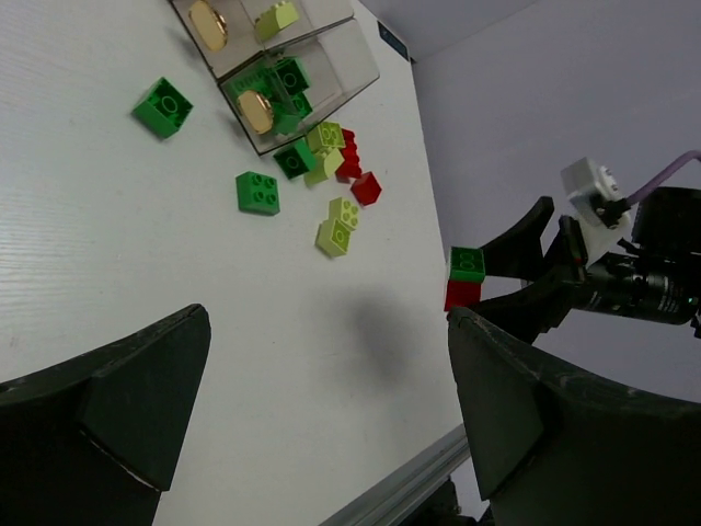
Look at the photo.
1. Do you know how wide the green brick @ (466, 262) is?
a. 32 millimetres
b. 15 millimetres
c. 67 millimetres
a
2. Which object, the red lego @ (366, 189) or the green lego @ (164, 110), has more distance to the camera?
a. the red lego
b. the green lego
a
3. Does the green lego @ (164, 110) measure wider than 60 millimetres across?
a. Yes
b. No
b
